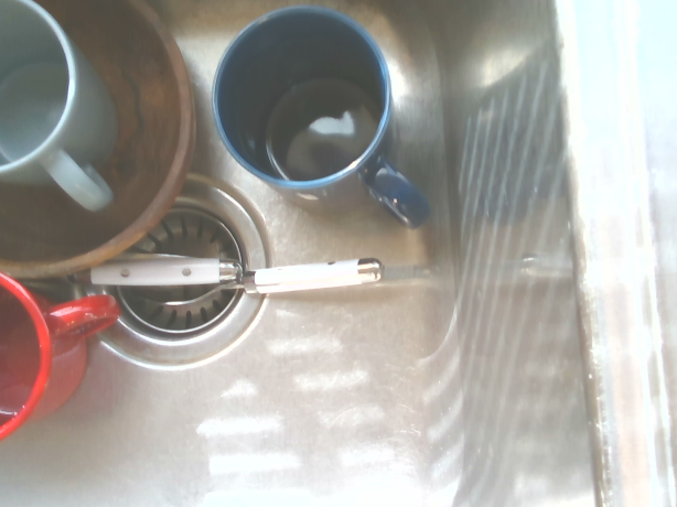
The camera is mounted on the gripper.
From this vantage point, how far off is point column 23, row 86? 0.39 m.
What's the depth of the dark blue mug near column 304, row 99 in this frame? 0.41 m.
please estimate depth for point column 610, row 238 0.20 m.
How far from the camera would you say the sink floor near column 353, row 430 is? 0.40 m.
What distance separates the dark blue mug near column 304, row 99 from the sink floor near column 353, row 430? 0.20 m.
From the camera, how far is point column 39, row 192? 0.40 m.
